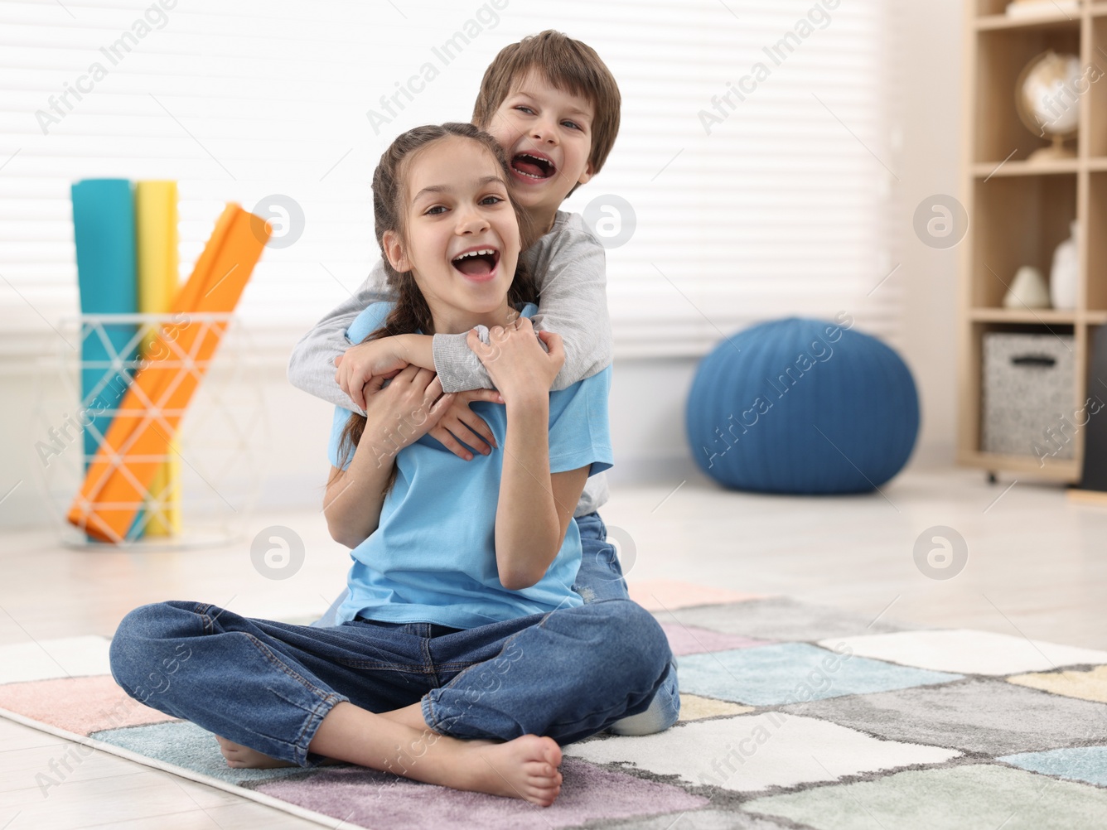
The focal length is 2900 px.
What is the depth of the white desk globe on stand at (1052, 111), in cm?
710.9
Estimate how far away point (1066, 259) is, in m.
7.090
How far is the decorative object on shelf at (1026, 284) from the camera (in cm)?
731.2
